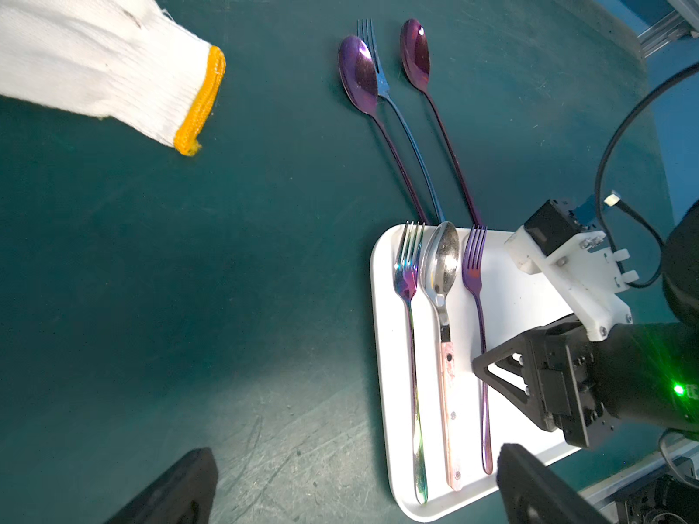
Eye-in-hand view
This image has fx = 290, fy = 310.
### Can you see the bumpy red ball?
nope

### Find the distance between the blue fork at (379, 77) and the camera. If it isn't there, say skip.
27.1 centimeters

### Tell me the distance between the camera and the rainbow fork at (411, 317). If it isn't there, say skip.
24.3 centimeters

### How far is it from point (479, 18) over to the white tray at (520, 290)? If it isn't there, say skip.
30.6 centimeters

